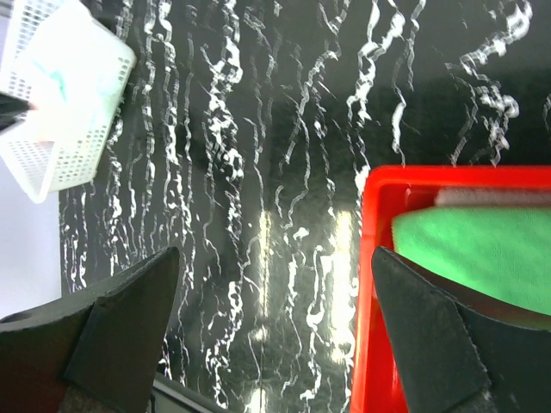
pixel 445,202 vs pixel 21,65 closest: pixel 445,202
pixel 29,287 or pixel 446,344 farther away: pixel 29,287
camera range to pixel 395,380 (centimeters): 35.0
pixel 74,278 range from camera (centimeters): 75.5
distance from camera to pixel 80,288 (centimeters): 73.9
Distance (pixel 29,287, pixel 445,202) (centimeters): 89.0
